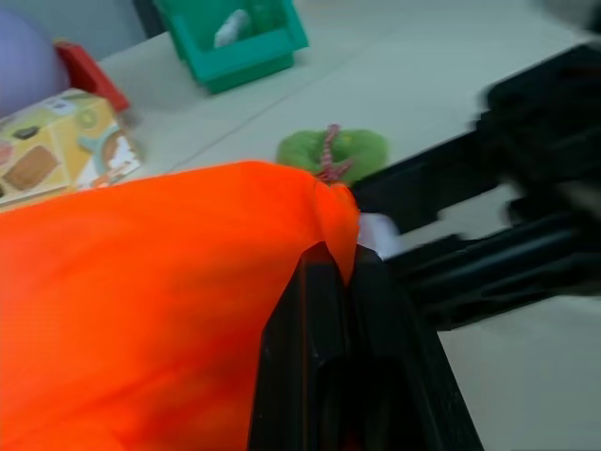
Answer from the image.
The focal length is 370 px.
distance camera the spot at (x=332, y=151)
I need it in inches. Just the number. -> 9.8
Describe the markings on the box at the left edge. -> Colorful printed pictures on a yellowish background
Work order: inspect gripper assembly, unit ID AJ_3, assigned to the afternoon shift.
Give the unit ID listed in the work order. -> The unit ID listed in the work order is AJ_3.
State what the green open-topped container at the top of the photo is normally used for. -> It is normally used for holding or storing small items.
If you measured straight from the spot at (x=332, y=151) to the spot at pixel (x=440, y=399) with a ruler, what would you get in inches? Just the number. -> 8.1
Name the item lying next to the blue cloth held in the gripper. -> The cloth is bright orange, not blue.
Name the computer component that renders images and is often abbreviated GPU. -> Graphics processing unit
